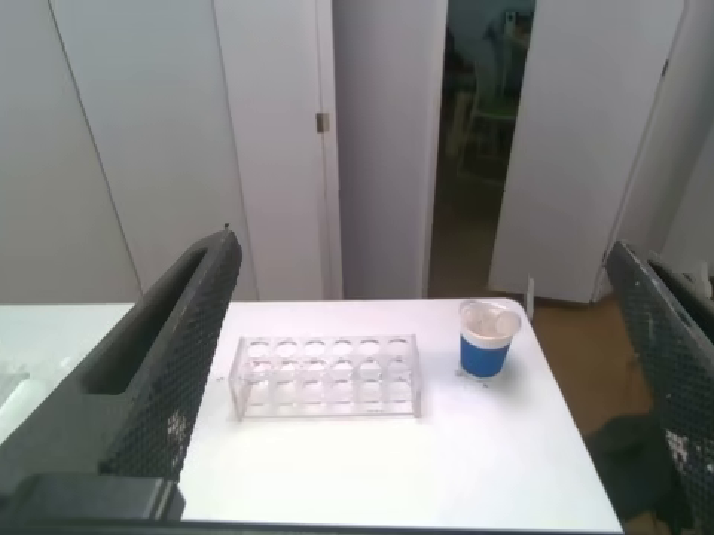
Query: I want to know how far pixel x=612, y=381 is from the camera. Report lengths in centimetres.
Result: 154.1
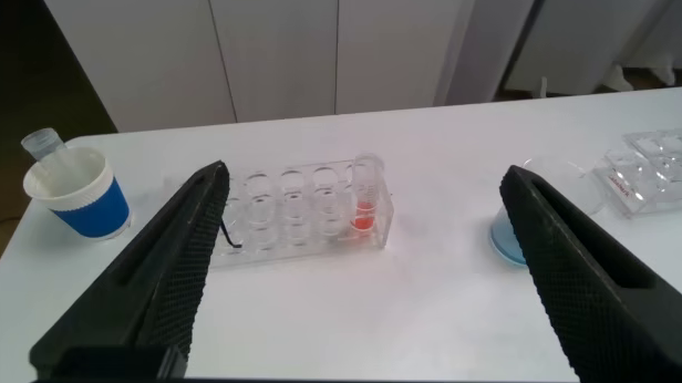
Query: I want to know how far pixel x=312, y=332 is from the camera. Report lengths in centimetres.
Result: 35.3
